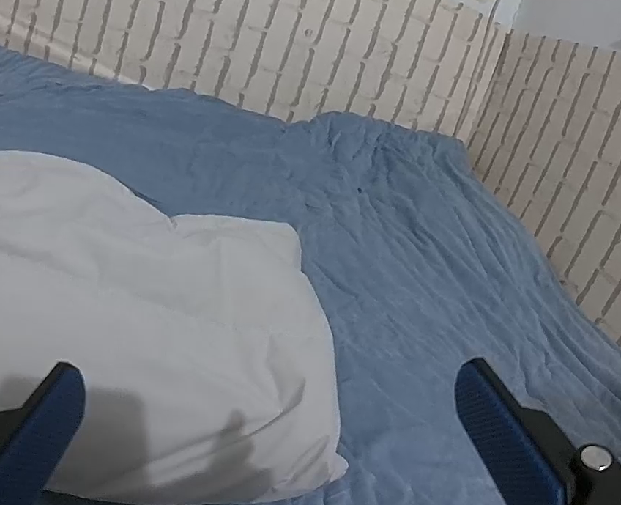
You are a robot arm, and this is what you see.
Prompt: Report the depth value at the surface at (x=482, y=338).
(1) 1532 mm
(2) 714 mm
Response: (2) 714 mm

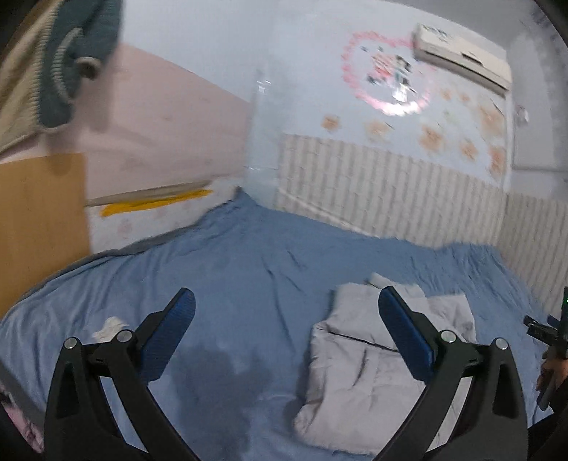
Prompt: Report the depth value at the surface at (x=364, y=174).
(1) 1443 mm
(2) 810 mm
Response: (1) 1443 mm

